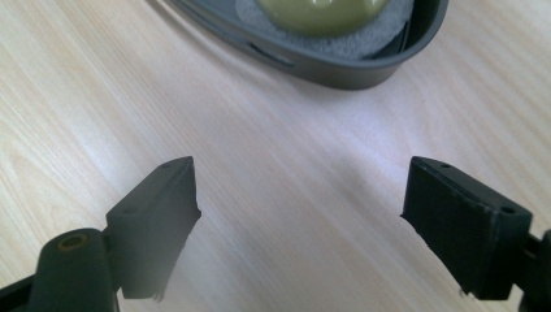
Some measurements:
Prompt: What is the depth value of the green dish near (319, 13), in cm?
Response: 11.0

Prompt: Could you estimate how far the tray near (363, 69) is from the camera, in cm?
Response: 11.1

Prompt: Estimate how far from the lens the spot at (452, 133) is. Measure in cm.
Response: 14.3

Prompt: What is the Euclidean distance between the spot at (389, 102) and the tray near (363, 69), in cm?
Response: 4.2

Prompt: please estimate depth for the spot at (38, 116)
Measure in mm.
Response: 161

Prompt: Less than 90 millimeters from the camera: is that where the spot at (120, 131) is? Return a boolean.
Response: False

